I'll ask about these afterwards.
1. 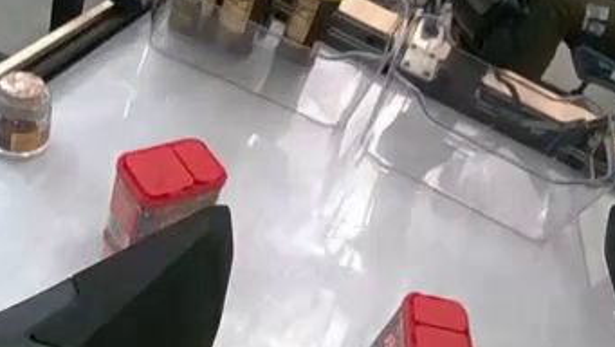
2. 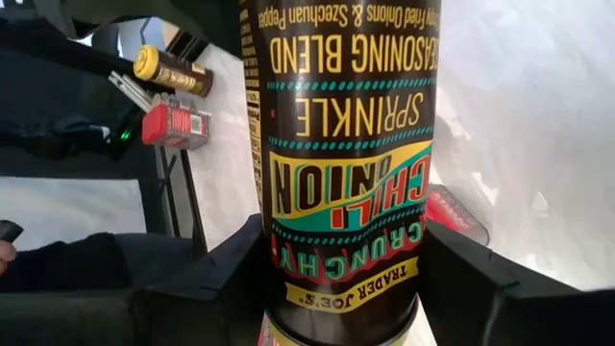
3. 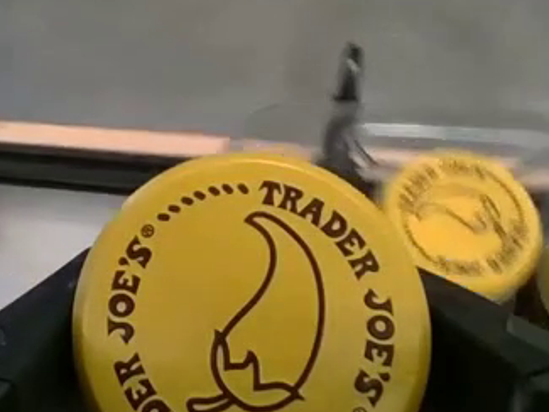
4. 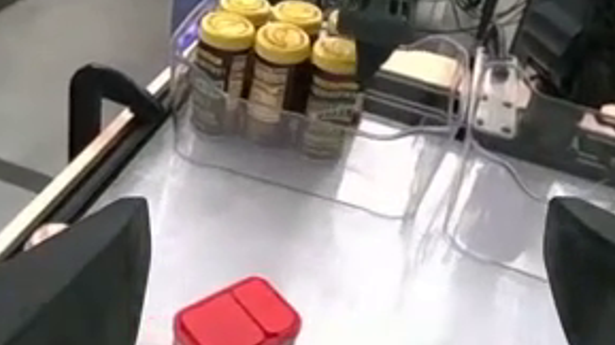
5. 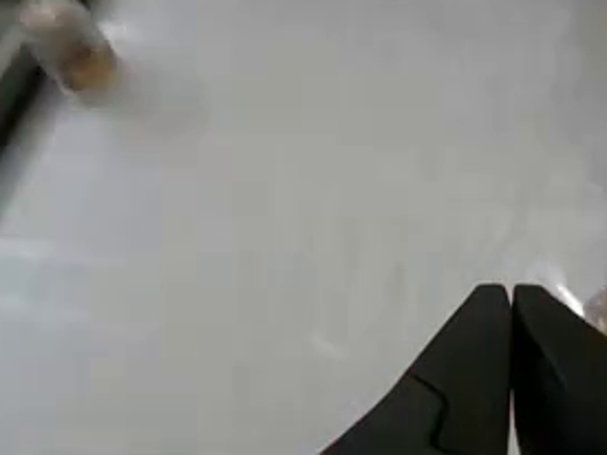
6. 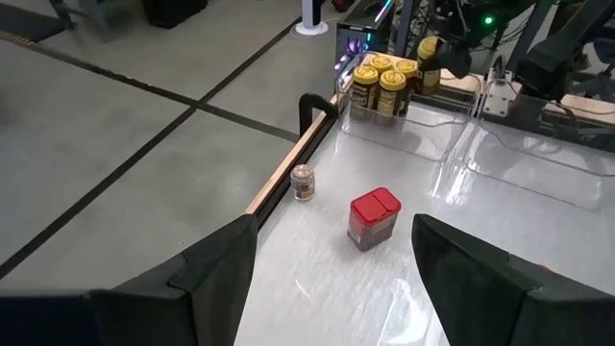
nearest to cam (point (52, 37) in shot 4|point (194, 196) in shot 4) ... Point (194, 196) in shot 4.
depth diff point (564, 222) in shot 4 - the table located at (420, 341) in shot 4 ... -410mm.
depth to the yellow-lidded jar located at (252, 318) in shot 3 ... 76mm.
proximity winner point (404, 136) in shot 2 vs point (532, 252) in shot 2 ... Point (404, 136) in shot 2.
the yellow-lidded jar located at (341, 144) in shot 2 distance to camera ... 68mm.
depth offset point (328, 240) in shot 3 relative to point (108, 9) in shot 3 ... -1424mm.
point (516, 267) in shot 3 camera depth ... 187mm.
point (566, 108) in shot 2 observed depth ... 226mm.
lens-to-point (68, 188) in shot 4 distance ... 552mm.
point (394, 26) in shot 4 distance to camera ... 504mm.
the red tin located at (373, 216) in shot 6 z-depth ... 434mm.
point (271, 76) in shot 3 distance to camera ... 1405mm.
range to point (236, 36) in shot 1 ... 625mm.
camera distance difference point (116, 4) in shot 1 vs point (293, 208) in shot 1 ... 103mm.
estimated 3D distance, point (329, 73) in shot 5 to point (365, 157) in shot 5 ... 69mm.
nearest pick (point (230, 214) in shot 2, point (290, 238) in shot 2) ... Point (290, 238) in shot 2.
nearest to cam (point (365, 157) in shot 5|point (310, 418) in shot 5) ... Point (310, 418) in shot 5.
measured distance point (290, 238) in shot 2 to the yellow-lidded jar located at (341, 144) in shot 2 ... 26mm.
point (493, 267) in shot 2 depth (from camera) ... 67mm.
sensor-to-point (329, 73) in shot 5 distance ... 446mm.
